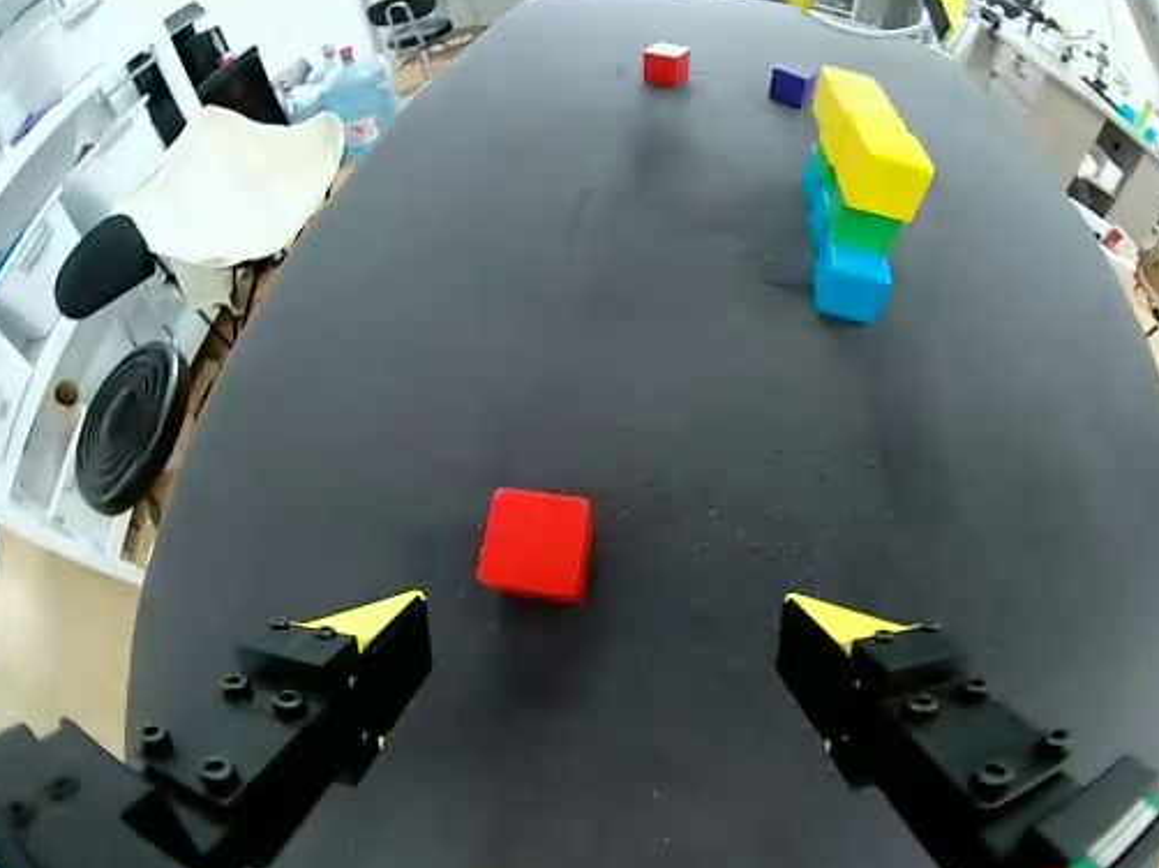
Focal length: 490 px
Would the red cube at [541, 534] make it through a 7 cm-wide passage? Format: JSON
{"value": true}
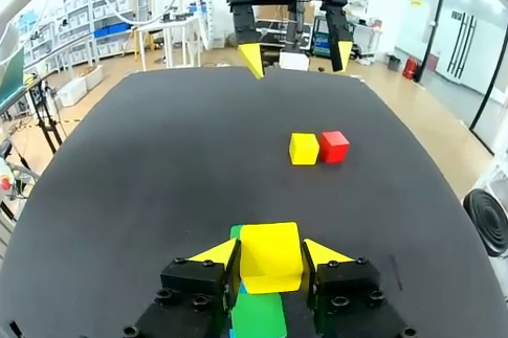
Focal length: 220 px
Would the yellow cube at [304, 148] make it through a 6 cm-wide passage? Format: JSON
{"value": true}
